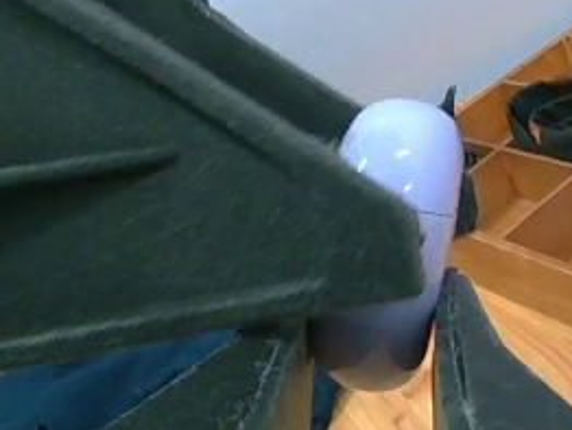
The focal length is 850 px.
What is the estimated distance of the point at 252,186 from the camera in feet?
0.364

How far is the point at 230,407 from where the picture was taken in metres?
0.091

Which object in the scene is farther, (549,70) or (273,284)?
(549,70)

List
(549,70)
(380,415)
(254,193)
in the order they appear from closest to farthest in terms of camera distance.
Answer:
(254,193)
(380,415)
(549,70)

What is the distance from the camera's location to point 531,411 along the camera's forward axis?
0.085 m

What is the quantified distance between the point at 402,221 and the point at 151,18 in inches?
3.88

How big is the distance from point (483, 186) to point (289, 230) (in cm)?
52.7

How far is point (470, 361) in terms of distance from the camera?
0.101m

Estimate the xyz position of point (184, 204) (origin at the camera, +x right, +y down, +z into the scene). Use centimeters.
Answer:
(-1.3, -0.2, 11.4)

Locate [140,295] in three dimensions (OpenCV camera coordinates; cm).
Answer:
(-1.9, 1.1, 11.6)

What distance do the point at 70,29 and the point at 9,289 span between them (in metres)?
0.036

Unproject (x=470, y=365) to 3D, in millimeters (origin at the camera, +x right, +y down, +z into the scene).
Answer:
(22, 18, 99)

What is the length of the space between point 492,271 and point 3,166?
45.9 centimetres

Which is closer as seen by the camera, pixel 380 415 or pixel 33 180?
pixel 33 180

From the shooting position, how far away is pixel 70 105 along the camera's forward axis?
11.7 centimetres

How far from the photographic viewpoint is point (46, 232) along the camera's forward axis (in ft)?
0.390

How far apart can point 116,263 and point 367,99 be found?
738mm

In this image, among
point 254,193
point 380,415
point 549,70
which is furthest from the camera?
point 549,70

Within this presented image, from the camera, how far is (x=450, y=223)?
0.447 ft

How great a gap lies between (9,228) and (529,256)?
1.372 ft

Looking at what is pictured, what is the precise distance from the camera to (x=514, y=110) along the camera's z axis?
1.989 ft

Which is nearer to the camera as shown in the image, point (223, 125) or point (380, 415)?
point (223, 125)

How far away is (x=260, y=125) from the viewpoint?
0.361ft
